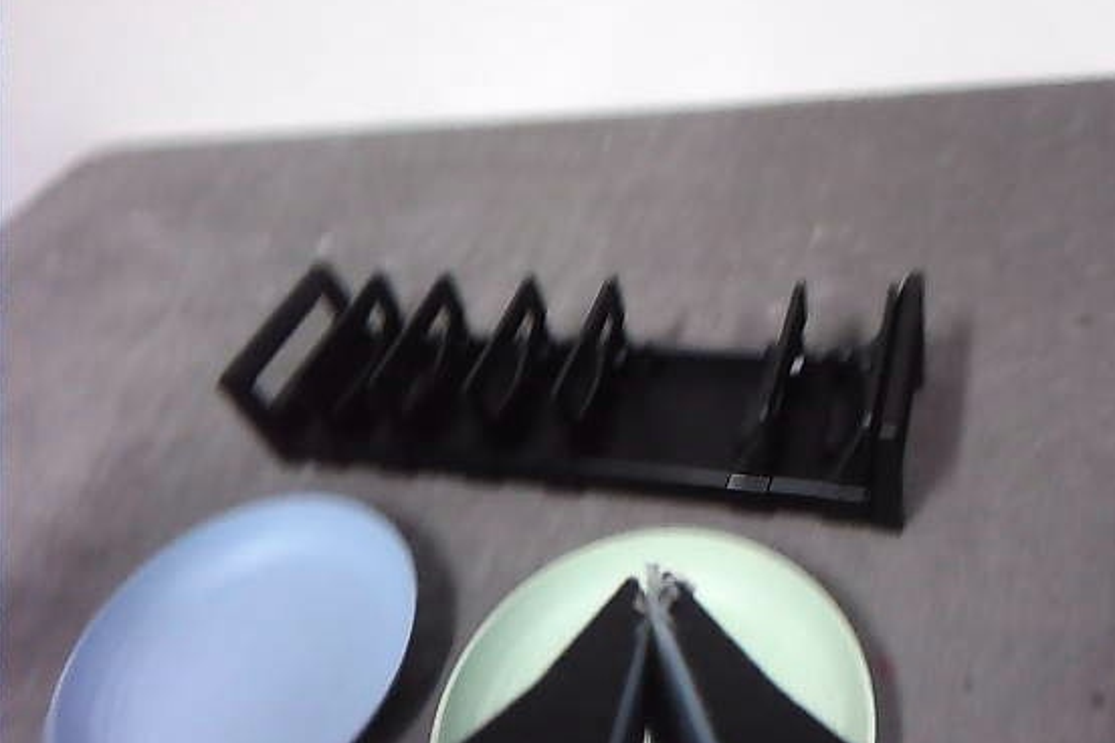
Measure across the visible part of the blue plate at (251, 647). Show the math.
True span ≈ 19.4 cm
Edge pixels: (52, 698), (415, 599)
Span in the image = √((415 - 52)² + (698 - 599)²) = 376 px
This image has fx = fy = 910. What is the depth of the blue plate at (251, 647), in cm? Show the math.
Depth = focal length · true span / span in the image = 910 · 19.4 / 376 = 47.0 cm
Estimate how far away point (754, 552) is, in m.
0.452
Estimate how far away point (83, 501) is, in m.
0.618
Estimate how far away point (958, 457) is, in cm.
49.2
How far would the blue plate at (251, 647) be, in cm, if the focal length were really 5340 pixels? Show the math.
Depth = focal length · true span / span in the image = 5340 · 19.4 / 376 = 275.5 cm
